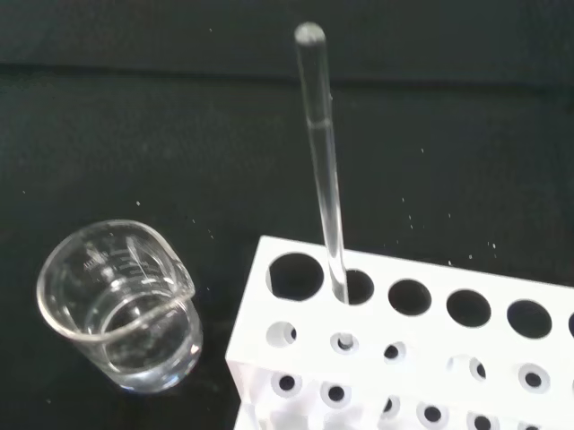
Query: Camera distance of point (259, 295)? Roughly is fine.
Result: 274 millimetres.
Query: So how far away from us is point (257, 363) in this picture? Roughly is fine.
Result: 256 millimetres.
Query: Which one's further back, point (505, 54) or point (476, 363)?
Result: Point (505, 54).
